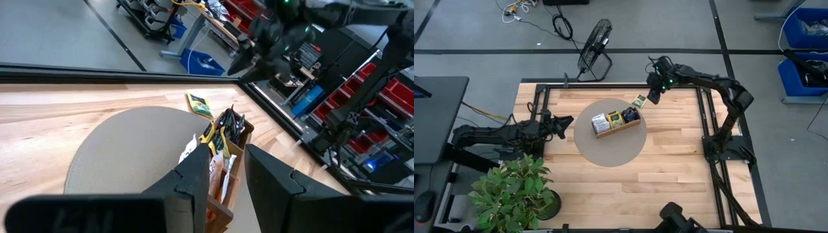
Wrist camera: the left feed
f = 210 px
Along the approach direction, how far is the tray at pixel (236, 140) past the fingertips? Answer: 0.259 m
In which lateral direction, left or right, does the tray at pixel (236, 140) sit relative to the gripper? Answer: Right
